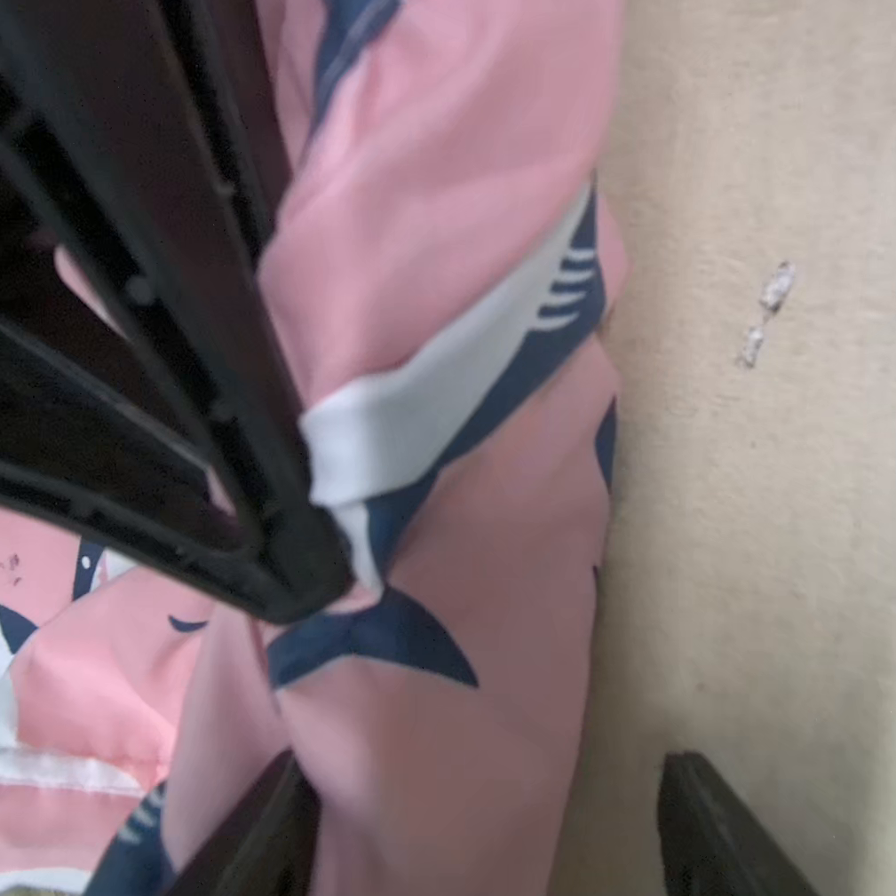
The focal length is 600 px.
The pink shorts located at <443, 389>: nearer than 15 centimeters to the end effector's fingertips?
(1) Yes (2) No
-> (1) Yes
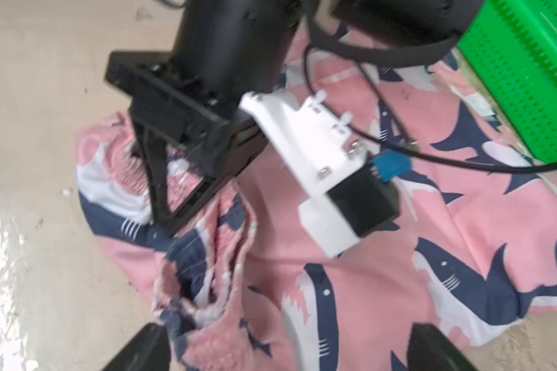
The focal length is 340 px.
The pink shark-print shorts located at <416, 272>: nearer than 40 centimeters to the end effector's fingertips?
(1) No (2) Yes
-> (2) Yes
